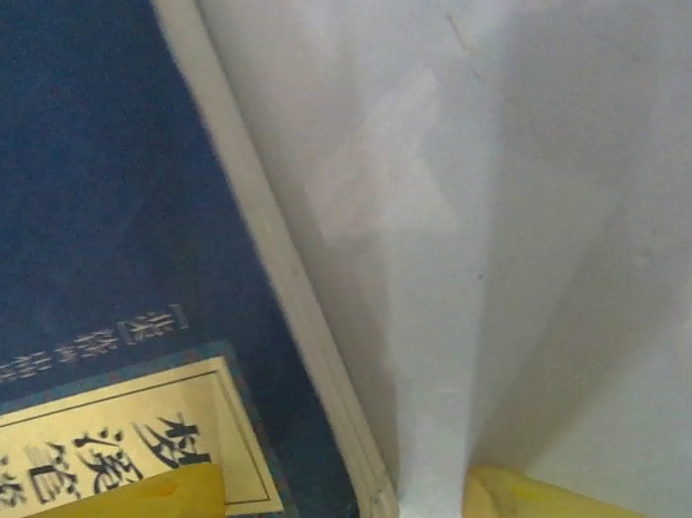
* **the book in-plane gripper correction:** 0.04 m to the left, 0.03 m up
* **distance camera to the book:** 0.09 m
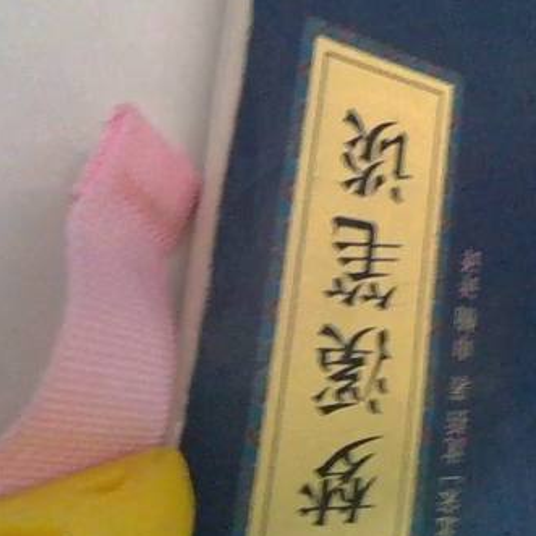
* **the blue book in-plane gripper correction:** 0.02 m to the right, 0.02 m up
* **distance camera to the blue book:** 0.12 m
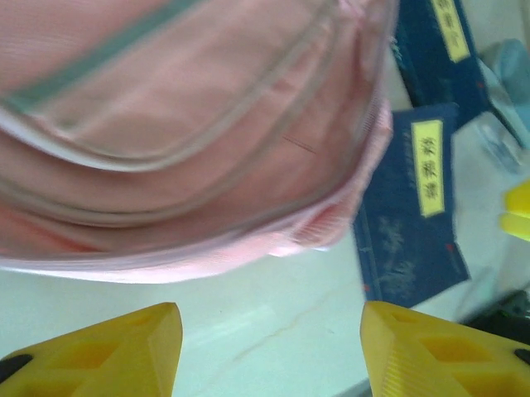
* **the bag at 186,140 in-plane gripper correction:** 0.04 m to the left, 0.03 m up
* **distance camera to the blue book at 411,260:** 0.31 m
